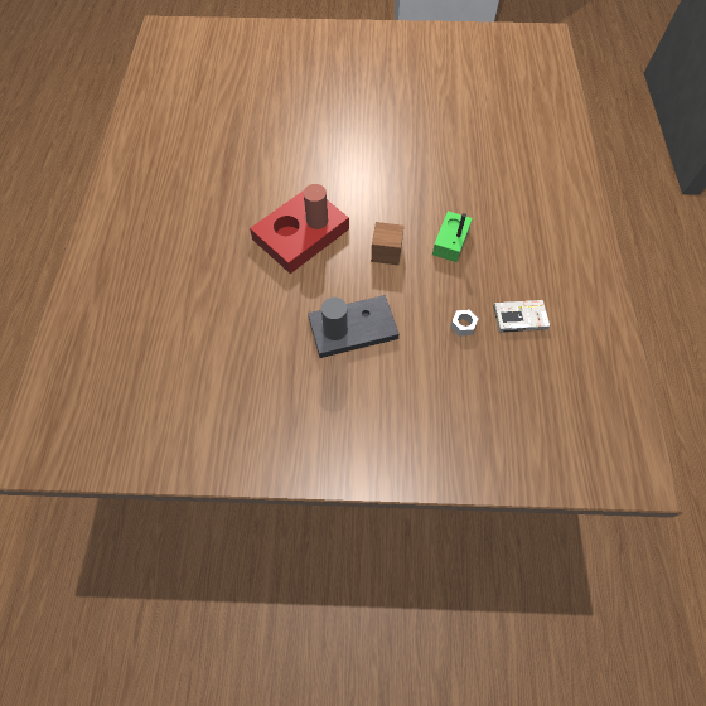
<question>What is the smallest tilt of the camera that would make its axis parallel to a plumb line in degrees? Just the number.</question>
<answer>27</answer>
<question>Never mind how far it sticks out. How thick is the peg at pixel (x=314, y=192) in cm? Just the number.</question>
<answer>3.3</answer>
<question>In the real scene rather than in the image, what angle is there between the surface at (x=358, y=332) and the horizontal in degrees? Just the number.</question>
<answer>0</answer>
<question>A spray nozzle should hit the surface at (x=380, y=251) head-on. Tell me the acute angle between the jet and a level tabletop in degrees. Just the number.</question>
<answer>2</answer>
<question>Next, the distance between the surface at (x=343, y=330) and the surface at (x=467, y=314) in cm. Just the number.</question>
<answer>17.8</answer>
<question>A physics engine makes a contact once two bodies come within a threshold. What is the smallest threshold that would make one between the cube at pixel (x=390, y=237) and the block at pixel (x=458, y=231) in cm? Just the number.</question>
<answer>4.8</answer>
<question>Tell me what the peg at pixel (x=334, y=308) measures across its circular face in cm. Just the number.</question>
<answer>3.4</answer>
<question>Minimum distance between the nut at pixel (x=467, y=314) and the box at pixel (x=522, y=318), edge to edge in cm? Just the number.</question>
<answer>3.0</answer>
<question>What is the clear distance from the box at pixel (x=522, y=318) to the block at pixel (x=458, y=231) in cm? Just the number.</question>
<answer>9.1</answer>
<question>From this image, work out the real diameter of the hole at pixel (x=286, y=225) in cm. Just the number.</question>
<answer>4.0</answer>
